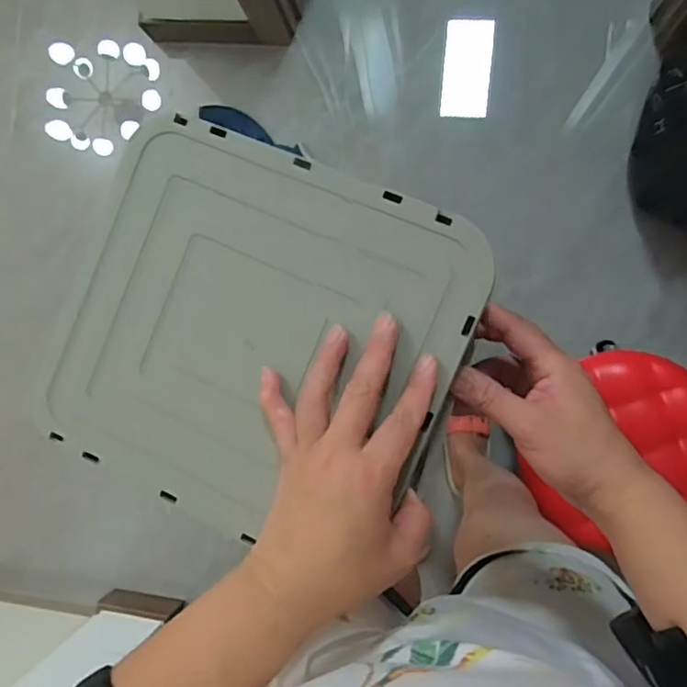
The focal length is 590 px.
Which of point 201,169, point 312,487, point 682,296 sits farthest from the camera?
point 682,296

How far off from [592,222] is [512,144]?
0.227 meters

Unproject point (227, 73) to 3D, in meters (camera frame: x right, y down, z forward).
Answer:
(-0.246, -0.572, 1.257)

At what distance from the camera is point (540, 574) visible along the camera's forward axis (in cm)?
51.0

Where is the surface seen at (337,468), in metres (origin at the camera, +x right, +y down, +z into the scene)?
(-0.003, 0.067, 0.317)

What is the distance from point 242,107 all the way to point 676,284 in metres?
0.973

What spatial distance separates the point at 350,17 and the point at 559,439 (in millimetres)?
1216

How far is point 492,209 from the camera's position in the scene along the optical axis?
1.265m

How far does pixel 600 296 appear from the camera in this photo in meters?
1.199

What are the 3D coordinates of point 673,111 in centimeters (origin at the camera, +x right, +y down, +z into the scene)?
(59.1, -41.5, 106.5)

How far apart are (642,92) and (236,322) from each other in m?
1.084

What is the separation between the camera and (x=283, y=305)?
375 millimetres

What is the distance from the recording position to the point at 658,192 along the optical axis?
3.734 feet

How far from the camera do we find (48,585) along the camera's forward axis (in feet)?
4.173

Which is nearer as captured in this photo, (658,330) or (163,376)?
(163,376)

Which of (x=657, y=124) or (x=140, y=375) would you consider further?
(x=657, y=124)

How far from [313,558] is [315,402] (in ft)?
0.278

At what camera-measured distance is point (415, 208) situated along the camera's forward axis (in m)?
0.353

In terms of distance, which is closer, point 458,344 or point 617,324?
point 458,344

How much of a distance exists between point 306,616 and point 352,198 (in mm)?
234

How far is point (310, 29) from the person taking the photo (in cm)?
127.9

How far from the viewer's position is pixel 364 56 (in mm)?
1356

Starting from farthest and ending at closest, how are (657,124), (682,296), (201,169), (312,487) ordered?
(682,296) > (657,124) > (201,169) > (312,487)
